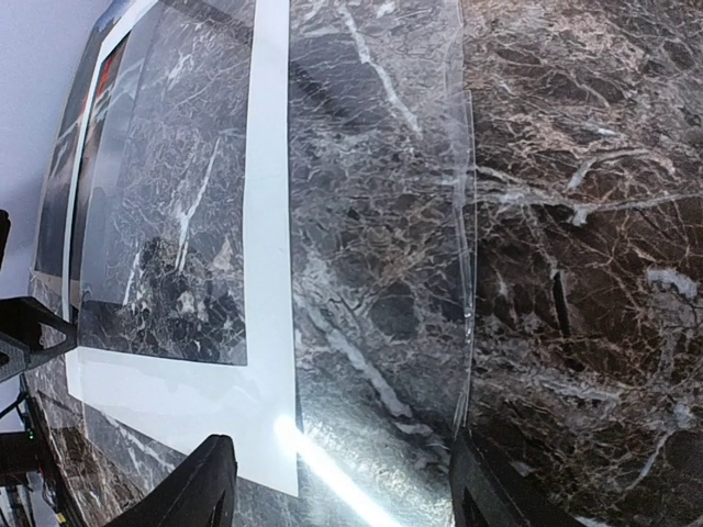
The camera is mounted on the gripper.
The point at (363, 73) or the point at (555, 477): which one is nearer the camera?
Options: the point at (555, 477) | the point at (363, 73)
the point at (555, 477)

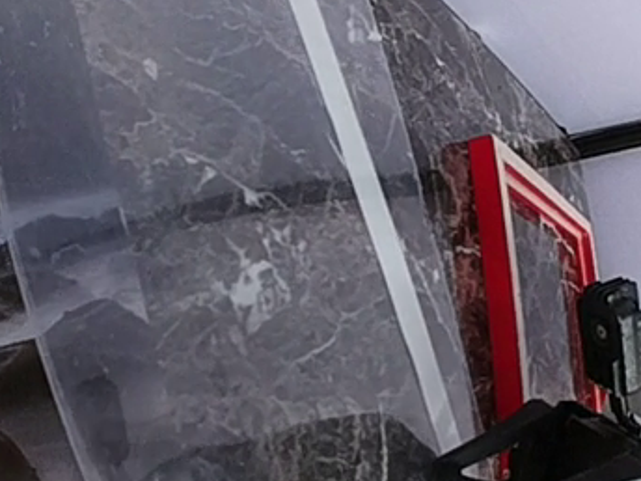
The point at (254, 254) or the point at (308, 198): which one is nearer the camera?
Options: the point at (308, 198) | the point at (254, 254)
the point at (254, 254)

